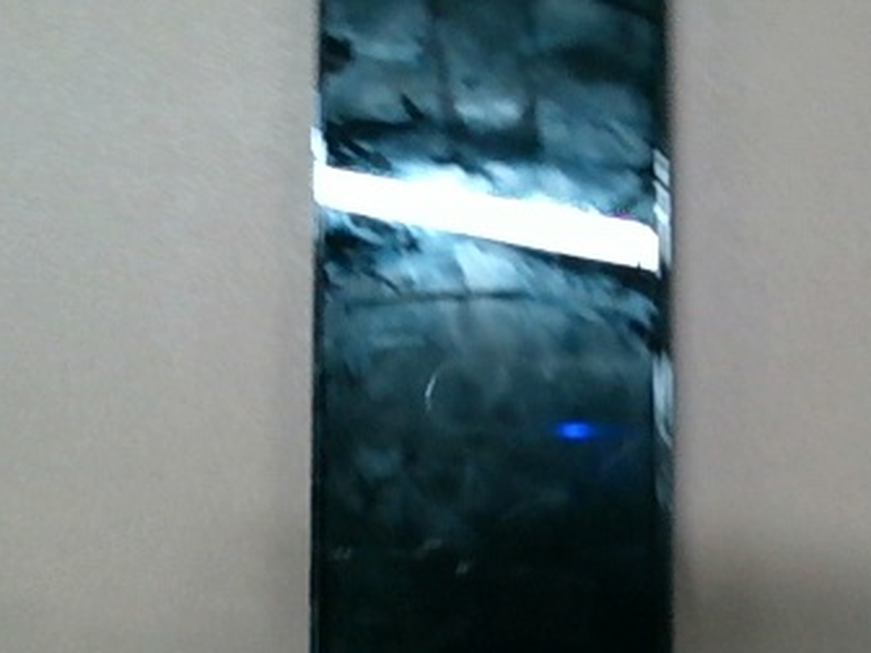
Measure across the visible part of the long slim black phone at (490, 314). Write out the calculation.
Real span ≈ 7.2 cm
Edges: (316, 314), (673, 316)
Span in the image = √((673 - 316)² + (316 - 314)²) = 357 px
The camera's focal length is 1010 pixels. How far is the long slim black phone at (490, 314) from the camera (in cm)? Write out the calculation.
Depth = focal length × real span / span in the image = 1010 × 7.2 / 357 = 20.4 cm
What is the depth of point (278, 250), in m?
0.214
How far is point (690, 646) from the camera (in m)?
0.207
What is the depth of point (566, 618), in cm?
19.7
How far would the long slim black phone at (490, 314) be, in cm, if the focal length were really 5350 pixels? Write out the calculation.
Depth = focal length × real span / span in the image = 5350 × 7.2 / 357 = 107.9 cm
